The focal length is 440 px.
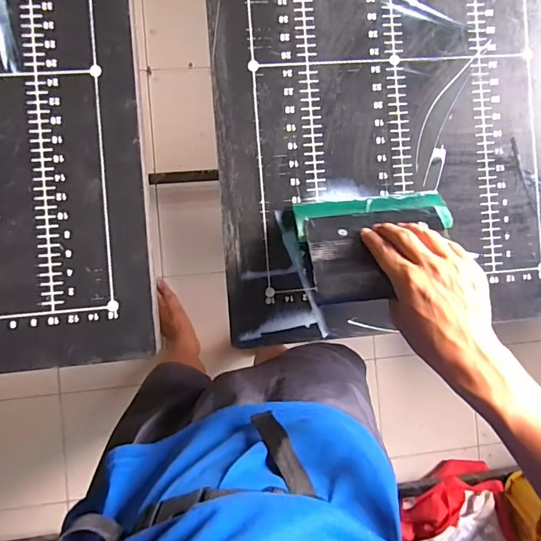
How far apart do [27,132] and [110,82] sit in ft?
0.322

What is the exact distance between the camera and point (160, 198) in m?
1.358

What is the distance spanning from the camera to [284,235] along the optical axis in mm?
489

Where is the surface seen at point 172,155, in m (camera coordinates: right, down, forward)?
(-0.299, -0.365, 1.388)

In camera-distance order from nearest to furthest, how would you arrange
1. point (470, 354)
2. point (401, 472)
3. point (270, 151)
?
point (470, 354) → point (270, 151) → point (401, 472)

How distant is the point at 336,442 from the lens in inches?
19.64

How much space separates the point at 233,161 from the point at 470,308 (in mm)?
283

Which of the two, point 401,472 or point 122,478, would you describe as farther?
point 401,472

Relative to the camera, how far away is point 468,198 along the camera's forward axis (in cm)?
48.0

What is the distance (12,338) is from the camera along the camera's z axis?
1.684ft

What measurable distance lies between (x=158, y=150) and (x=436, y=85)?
3.485ft

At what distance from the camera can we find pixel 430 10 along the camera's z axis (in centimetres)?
45.0

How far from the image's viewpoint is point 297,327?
50.5cm

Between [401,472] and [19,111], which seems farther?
[401,472]

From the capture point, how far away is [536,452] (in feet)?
1.102

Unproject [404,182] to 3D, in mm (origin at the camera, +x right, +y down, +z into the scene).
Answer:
(153, -101, 477)

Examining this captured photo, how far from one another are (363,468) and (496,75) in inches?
18.13

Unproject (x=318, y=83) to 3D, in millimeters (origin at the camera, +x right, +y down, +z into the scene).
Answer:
(55, -210, 466)

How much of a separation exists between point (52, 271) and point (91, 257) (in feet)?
0.135

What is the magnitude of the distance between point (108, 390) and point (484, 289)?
138.6 centimetres

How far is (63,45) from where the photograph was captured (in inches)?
18.50

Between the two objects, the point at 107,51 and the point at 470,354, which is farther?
the point at 107,51

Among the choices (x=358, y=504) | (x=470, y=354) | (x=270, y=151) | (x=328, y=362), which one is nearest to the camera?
(x=470, y=354)
